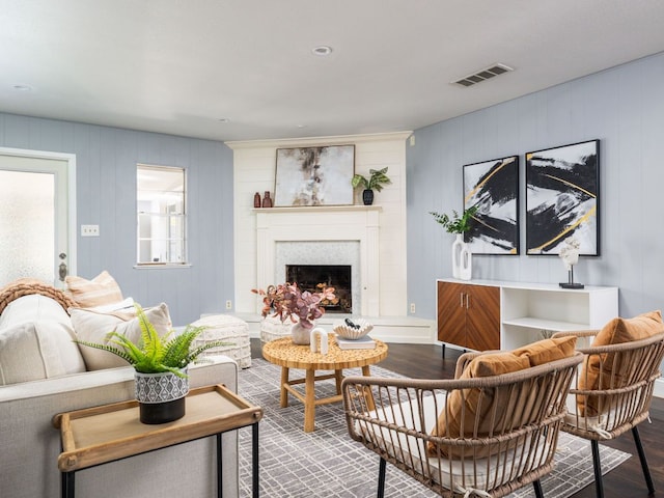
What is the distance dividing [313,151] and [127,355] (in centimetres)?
445

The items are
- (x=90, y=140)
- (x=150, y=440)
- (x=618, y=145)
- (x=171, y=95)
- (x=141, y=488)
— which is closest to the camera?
(x=150, y=440)

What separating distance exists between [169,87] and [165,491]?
3380 millimetres

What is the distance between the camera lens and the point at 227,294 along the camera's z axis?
5.75 meters

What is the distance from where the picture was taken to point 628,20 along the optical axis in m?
2.71

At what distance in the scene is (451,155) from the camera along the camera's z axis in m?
4.82

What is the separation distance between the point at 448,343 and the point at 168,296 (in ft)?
11.3

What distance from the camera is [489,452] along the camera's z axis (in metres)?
1.24

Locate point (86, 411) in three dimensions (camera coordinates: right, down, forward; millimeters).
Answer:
(-784, 519, 1361)

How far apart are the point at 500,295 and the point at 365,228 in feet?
6.70

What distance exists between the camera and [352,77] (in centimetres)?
359

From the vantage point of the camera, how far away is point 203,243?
221 inches

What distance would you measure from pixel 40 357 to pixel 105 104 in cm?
357

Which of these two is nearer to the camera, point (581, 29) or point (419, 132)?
point (581, 29)

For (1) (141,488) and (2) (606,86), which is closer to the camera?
(1) (141,488)

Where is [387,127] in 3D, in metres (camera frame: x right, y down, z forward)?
(0.66, -1.45, 5.06)

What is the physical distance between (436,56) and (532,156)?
4.79ft

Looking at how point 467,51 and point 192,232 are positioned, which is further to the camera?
point 192,232

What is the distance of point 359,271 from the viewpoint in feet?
17.8

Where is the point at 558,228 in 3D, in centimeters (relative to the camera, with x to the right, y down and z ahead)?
(201, -18, 378)

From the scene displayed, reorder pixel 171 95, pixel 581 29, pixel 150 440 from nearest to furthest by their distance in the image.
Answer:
pixel 150 440
pixel 581 29
pixel 171 95

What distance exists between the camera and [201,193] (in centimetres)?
561

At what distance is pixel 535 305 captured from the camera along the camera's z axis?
3953 millimetres
